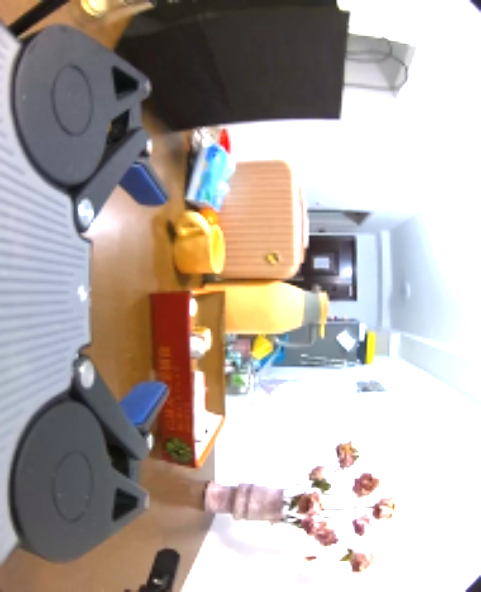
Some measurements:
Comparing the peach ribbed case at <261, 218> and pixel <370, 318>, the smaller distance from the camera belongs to the peach ribbed case at <261, 218>.
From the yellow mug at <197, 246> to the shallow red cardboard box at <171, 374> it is 23.1 centimeters.
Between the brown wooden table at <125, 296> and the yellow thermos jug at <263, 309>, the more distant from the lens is the yellow thermos jug.
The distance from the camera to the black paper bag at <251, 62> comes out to 29.9 centimeters.
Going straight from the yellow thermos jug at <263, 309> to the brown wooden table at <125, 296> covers 36.6 centimeters.
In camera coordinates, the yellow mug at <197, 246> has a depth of 50.0 centimeters.
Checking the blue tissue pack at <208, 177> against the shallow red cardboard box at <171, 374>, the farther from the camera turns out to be the blue tissue pack.
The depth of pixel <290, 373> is 287.7 centimeters.
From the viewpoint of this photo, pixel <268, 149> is 271.6 centimeters away.
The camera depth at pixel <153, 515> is 38.1 centimeters.
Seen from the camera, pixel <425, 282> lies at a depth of 293.9 centimeters.
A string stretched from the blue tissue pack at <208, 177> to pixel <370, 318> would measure 474.0 centimeters.
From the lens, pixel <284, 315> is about 65.4 centimeters away.
